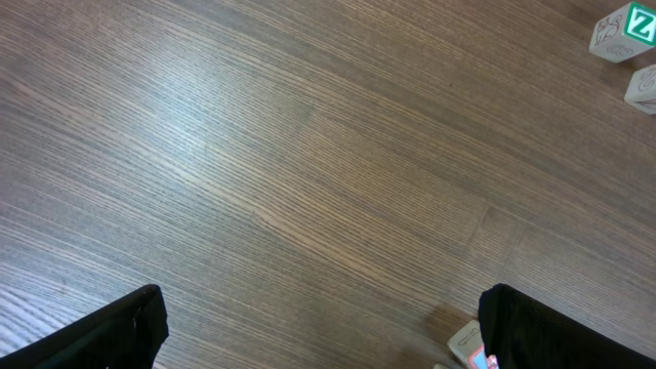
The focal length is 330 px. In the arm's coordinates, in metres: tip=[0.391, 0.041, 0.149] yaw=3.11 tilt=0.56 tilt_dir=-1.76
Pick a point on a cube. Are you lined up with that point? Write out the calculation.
Cube: pixel (639, 97)
Spot straight below the gripper: (306, 249)
Offset right in the image: about 0.281 m
Offset up in the image: about 0.130 m
Image right, in the arm's axes = (cos(yaw), sin(yaw)) = (cos(3.11), sin(3.11)) = (-1.000, 0.032)
Image up, in the arm's axes = (-sin(yaw), cos(yaw)) = (-0.032, -1.000)
Move = offset right * image right + offset up * image up = 0.281 * (-1.000, 0.032) + 0.130 * (-0.032, -1.000) = (-0.285, -0.121) m
New position = tip + move = (0.391, 0.041) + (-0.285, -0.121) = (0.106, -0.080) m
Distance to move = sqrt((-0.285)^2 + (-0.121)^2) = 0.310 m
Lined up (within 0.02 m)? 0.310 >= 0.02, so no
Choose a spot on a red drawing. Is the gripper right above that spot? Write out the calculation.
Red drawing: pixel (609, 27)
Spot straight below the gripper: (306, 249)
Offset right in the image: about 0.250 m
Offset up in the image: about 0.186 m
Image right, in the arm's axes = (cos(yaw), sin(yaw)) = (cos(3.11), sin(3.11)) = (-1.000, 0.032)
Image up, in the arm's axes = (-sin(yaw), cos(yaw)) = (-0.032, -1.000)
Move = offset right * image right + offset up * image up = 0.250 * (-1.000, 0.032) + 0.186 * (-0.032, -1.000) = (-0.256, -0.178) m
New position = tip + move = (0.391, 0.041) + (-0.256, -0.178) = (0.135, -0.137) m
Distance to move = sqrt((-0.256)^2 + (-0.178)^2) = 0.312 m
Lined up (within 0.02 m)? 0.312 >= 0.02, so no
